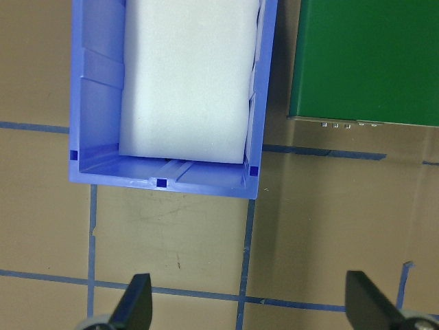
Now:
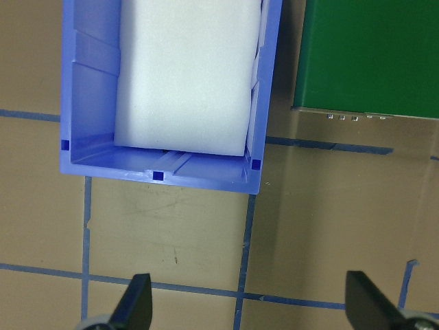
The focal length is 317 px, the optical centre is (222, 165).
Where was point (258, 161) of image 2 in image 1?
[256, 167]
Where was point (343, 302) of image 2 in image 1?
[343, 304]
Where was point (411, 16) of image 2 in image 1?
[397, 30]
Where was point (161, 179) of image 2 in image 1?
[164, 186]
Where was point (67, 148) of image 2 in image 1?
[76, 158]
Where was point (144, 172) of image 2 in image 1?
[148, 179]
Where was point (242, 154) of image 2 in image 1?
[241, 161]
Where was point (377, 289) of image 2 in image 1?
on the gripper
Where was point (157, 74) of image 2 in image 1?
[159, 87]
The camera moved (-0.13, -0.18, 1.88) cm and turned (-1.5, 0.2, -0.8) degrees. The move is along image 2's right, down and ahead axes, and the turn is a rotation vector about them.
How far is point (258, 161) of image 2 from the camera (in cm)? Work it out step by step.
In image 1: (256, 167)
Lens distortion: small
With the camera's turn undone = (256, 167) rotated by (1.5, -0.2, 0.8) degrees = (255, 159)
Parallax in x = 255 − 258 = -3 px, too small to triangulate
Depth ≈ 31.4 cm
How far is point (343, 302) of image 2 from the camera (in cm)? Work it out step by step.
In image 1: (343, 304)
Lens distortion: small
With the camera's turn undone = (343, 304) rotated by (1.5, -0.2, 0.8) degrees = (339, 296)
Parallax in y = 296 − 302 = -6 px, too small to triangulate
Depth ≈ 48.2 cm
